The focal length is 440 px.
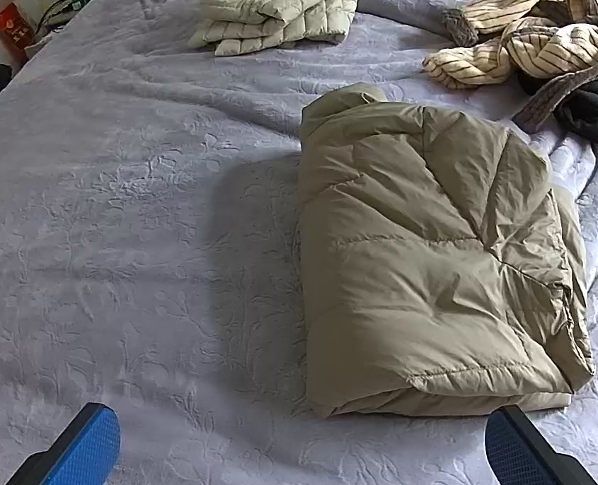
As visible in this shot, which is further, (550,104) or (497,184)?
(550,104)

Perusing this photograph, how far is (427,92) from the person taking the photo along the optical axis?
768mm

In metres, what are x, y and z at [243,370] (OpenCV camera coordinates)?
(-0.058, 0.132, 0.437)

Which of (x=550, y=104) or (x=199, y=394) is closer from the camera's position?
(x=199, y=394)

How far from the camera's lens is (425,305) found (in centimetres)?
36.7

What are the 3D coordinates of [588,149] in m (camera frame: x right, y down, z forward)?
(0.497, -0.172, 0.626)

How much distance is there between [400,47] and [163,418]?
88.2 cm

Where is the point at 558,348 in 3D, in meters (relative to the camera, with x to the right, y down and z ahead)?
(0.249, 0.096, 0.358)

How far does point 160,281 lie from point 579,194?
605 mm

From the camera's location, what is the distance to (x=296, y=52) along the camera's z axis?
2.893 ft

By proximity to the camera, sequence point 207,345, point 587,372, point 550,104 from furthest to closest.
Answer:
1. point 550,104
2. point 207,345
3. point 587,372

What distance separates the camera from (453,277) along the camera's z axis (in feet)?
1.219

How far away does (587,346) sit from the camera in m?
0.357

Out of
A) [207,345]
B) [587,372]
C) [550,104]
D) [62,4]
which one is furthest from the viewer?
[62,4]

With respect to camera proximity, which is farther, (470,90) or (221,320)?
(470,90)

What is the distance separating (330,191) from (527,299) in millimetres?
221

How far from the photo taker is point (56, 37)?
1.073 m

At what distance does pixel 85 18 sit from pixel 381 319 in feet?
4.317

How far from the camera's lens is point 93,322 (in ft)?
1.571

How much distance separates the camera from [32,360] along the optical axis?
1.470 feet

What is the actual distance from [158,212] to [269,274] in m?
0.196

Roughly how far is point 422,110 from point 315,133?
0.424ft

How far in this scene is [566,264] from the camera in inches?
14.66
